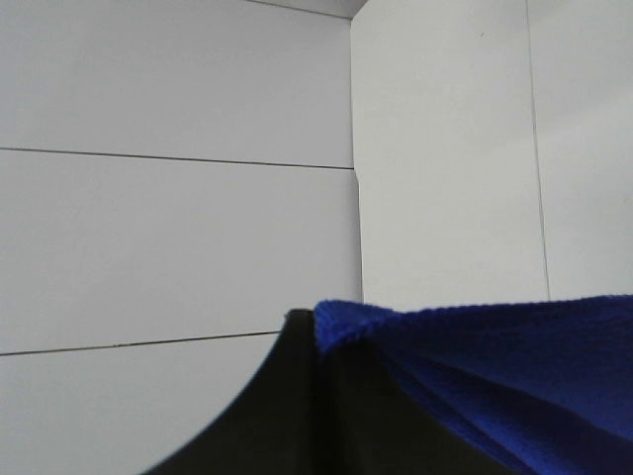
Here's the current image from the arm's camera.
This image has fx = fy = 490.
Q: is the point at (258, 380) further away than 0.2 m from cam
Yes or no?
A: no
Q: is the point at (177, 239) further away than 0.5 m from cam
Yes or no?
A: yes
Q: is the point at (597, 249) further away than 0.4 m from cam
Yes or no?
A: yes
Q: is the point at (215, 23) further away than 2 m from cam
Yes or no?
A: no
